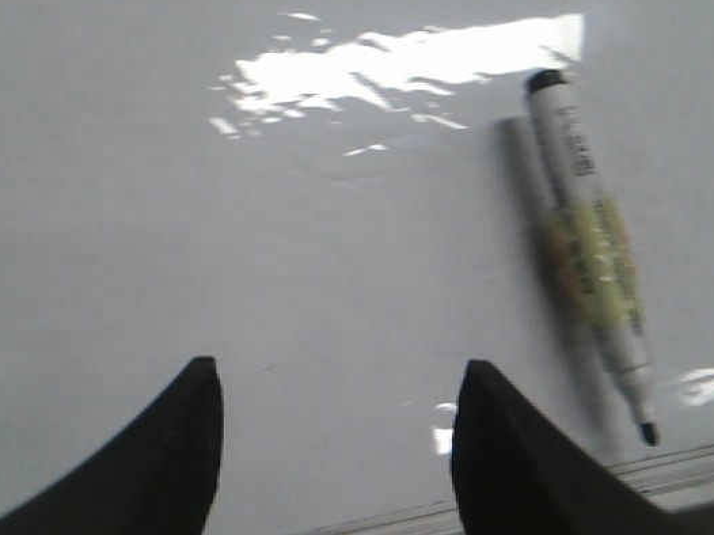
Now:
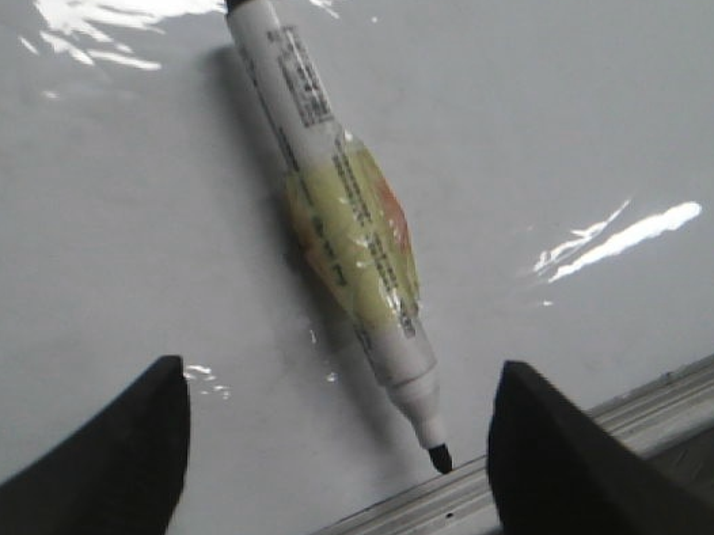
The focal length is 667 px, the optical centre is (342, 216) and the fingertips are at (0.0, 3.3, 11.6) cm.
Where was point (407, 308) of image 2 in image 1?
[637, 315]
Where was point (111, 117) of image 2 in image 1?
[433, 159]
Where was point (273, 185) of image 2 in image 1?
[535, 219]
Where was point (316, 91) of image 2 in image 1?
[586, 152]
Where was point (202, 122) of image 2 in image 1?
[492, 169]
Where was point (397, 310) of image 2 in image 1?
[628, 315]
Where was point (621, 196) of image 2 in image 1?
out of view
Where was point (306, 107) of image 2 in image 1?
[576, 163]
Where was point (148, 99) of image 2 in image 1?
[458, 151]
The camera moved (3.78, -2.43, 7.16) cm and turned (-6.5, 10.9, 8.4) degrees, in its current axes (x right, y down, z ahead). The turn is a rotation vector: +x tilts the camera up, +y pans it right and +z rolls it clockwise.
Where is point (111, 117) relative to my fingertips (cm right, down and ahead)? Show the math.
In image 1: (433, 159)
Lens distortion: small
Without the rotation = (433, 159) rotated by (6.5, -10.9, -8.4) degrees = (291, 79)
Shift in x = 291 - 111 = 180 px
Pixels from centre = 291 - 342 = -51 px
Depth = (focal length * move right - pixels from centre * move ahead) / shift = (667 * 3.78 - (-51) * 7.16) / 180 = (2521.26 - (-365.16)) / 180 = 2886.42 / 180 = 16.0 cm
Right of the camera = (x - centre x) * depth / focal length = (111 - 342) * 16.0 / 667 = -5.5 cm
Down from the camera = (y - centre y) * depth / focal length = (117 - 216) * 16.0 / 667 = -2.4 cm
From the fingertips = (right, down, depth) - fingertips = (-5.5, -2.4, 16.0) - (0.0, 3.3, 11.6) = (-5.5, -5.7, 4.4) cm
Between the fingers? no
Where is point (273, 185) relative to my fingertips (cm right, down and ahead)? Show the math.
In image 1: (535, 219)
Lens distortion: small
Without the rotation = (535, 219) rotated by (6.5, -10.9, -8.4) degrees = (397, 126)
Shift in x = 397 - 273 = 124 px
Pixels from centre = 397 - 342 = 55 px
Depth = (focal length * move right - pixels from centre * move ahead) / shift = (667 * 3.78 - 55 * 7.16) / 124 = (2521.26 - 393.8) / 124 = 2127.46 / 124 = 17.2 cm
Right of the camera = (x - centre x) * depth / focal length = (273 - 342) * 17.2 / 667 = -1.8 cm
Down from the camera = (y - centre y) * depth / focal length = (185 - 216) * 17.2 / 667 = -0.8 cm
From the fingertips = (right, down, depth) - fingertips = (-1.8, -0.8, 17.2) - (0.0, 3.3, 11.6) = (-1.8, -4.1, 5.6) cm
Between the fingers? no
